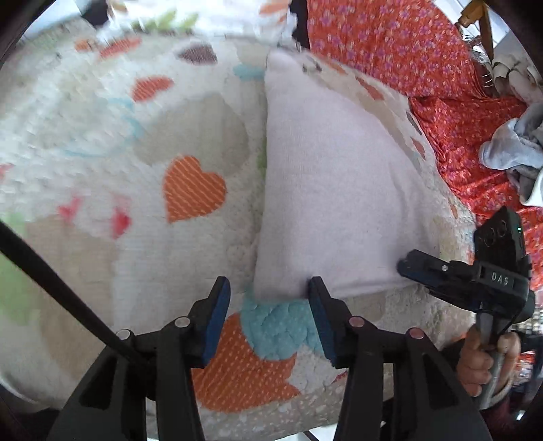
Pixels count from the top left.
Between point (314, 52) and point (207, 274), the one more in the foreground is point (207, 274).
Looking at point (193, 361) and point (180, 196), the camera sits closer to point (193, 361).
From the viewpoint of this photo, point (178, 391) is 41 mm away.
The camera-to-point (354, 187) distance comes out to 162 mm.
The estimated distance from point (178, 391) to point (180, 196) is 139 mm.
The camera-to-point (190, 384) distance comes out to 49 mm.
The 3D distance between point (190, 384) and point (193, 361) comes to 14 mm.
